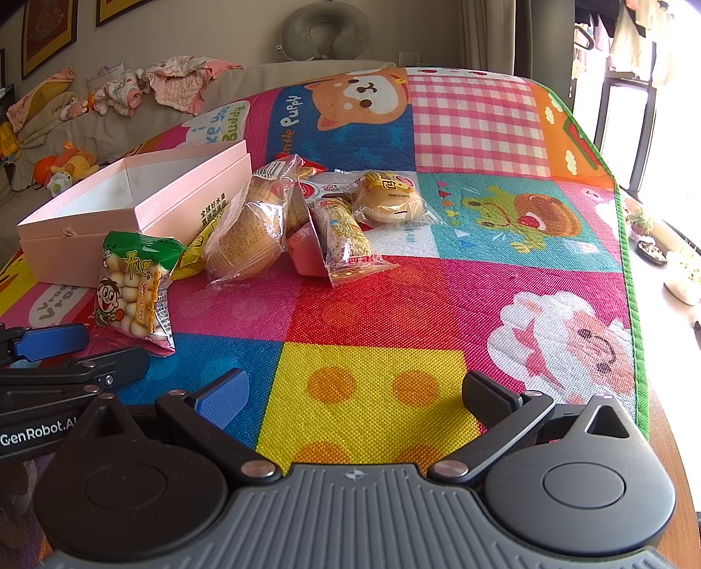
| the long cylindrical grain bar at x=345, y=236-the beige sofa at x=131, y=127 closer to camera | The long cylindrical grain bar |
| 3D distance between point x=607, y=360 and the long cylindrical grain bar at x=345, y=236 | 19.8 cm |
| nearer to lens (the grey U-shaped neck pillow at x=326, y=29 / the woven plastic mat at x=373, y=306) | The woven plastic mat |
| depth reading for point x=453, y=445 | 12.9 cm |
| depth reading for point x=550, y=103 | 38.3 cm |
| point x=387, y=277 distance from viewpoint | 22.8 cm |
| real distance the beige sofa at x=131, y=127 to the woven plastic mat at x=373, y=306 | 140.5 cm |
